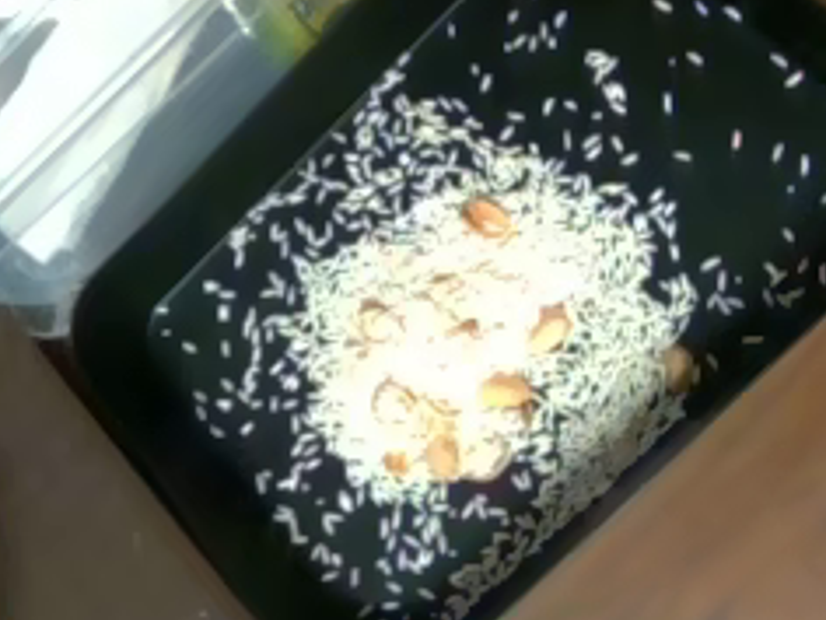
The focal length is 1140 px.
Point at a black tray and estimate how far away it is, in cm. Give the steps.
Pixel: (789, 92)
Opposite edges: (299, 67), (678, 446)
Size in the image = √((678 - 299)² + (446 - 67)²) = 536 px
Real size ≈ 19.0 cm
Depth = focal length × real size / size in the image = 1140 × 19.0 / 536 = 40.4 cm
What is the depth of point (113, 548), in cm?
44.4
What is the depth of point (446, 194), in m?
0.422
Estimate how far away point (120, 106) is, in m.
0.417
